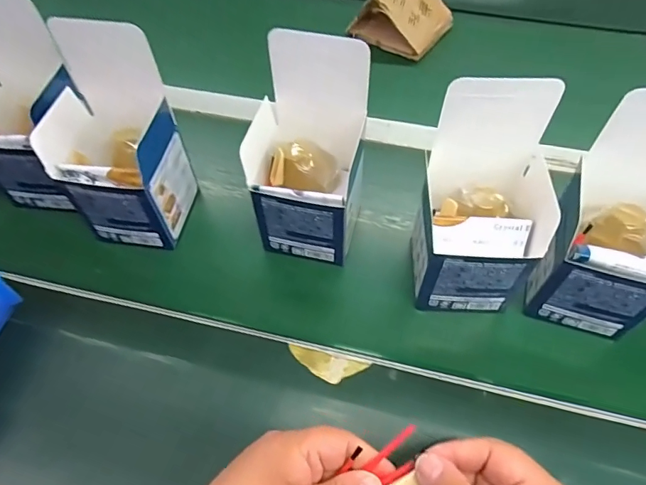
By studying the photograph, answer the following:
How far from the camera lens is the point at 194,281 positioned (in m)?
0.583

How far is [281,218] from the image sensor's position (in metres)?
0.399

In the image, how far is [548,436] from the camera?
13.56 inches

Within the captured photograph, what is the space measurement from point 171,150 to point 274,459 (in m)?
0.284

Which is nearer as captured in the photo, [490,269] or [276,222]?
[490,269]

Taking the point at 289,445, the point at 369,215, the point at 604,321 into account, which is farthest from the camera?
the point at 369,215

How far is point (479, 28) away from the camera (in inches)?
36.08

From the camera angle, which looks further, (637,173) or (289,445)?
(637,173)

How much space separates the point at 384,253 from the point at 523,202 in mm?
150

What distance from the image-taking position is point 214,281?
0.580 m

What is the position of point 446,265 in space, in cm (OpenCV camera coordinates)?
(9.5, 1.8, 34.9)

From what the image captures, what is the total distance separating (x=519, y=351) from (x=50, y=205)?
0.503 m

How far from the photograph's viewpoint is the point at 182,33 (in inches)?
28.34

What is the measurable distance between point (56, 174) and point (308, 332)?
316 millimetres

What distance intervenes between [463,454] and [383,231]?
0.238 m

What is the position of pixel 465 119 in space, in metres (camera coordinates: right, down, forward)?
(0.106, -0.091, 0.336)

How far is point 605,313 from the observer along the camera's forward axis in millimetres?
363

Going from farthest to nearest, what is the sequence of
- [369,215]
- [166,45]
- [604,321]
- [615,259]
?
1. [166,45]
2. [369,215]
3. [604,321]
4. [615,259]

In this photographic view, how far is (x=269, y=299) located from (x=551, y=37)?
0.772 m

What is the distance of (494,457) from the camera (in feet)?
0.893

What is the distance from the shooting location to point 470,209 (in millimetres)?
364

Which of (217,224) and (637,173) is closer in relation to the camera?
(637,173)

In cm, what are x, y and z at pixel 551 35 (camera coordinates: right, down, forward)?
(44.9, -40.6, 89.0)
